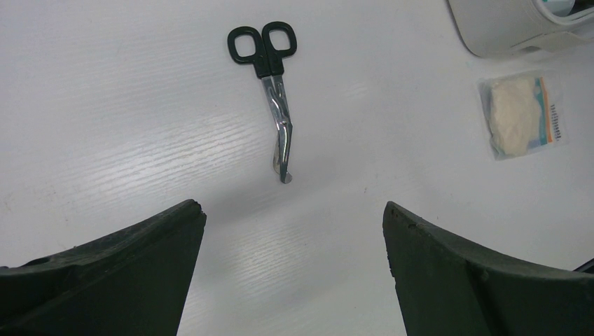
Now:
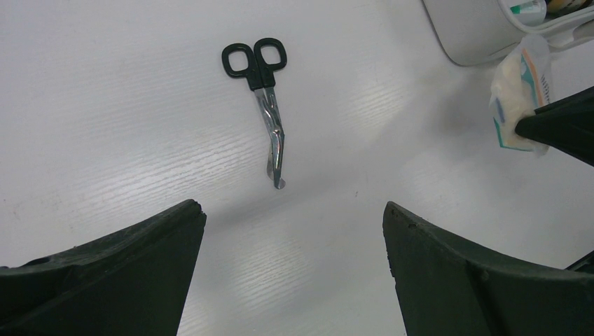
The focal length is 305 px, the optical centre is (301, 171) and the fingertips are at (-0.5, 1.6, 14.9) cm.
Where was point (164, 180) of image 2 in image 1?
[165, 172]
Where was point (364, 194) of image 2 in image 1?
[373, 190]
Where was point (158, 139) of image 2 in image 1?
[159, 128]
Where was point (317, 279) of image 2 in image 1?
[322, 277]
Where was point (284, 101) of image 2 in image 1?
[293, 90]
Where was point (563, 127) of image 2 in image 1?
out of view
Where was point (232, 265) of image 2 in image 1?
[234, 262]
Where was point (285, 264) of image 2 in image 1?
[289, 261]
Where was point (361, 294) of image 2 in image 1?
[365, 292]
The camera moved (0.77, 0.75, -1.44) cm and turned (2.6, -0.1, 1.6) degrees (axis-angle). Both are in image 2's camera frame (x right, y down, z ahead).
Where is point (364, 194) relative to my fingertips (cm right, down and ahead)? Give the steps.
In image 1: (373, 190)
Lens distortion: small
Corrected for the turn = (373, 190) rotated by (-2.6, 0.1, -1.6) degrees = (375, 202)
Parallax in x = 375 − 364 = 11 px
Pixels from centre = 375 − 301 = 74 px
Depth = (focal length × move right − pixels from centre × move ahead) / parallax = (305 × 0.77 − 74 × (-1.44)) / 11 = (234.85 − (-106.56)) / 11 = 341.41 / 11 = 31.0 cm
Right of the camera = (x − centre x) × depth / focal length = (364 − 301) × 31.0 / 305 = 6.4 cm
Down from the camera = (y − centre y) × depth / focal length = (194 − 171) × 31.0 / 305 = 2.3 cm
From the fingertips = (right, down, depth) − fingertips = (6.4, 2.3, 31.0) − (-0.5, 1.6, 14.9) = (6.9, 0.7, 16.1) cm
Between the fingers? no
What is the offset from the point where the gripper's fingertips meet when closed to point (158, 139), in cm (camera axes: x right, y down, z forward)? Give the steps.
In image 1: (159, 128)
Lens distortion: small
Corrected for the turn = (159, 128) rotated by (-2.6, 0.1, -1.6) degrees = (159, 146)
Parallax in y = 146 − 139 = 7 px, too small to triangulate
Depth by eye ≈ 26.8 cm
Right of the camera = (x − centre x) × depth / focal length = (158 − 301) × 26.8 / 305 = -12.6 cm
Down from the camera = (y − centre y) × depth / focal length = (139 − 171) × 26.8 / 305 = -2.8 cm
From the fingertips = (right, down, depth) − fingertips = (-12.6, -2.8, 26.8) − (-0.5, 1.6, 14.9) = (-12.1, -4.4, 11.9) cm
Between the fingers? no
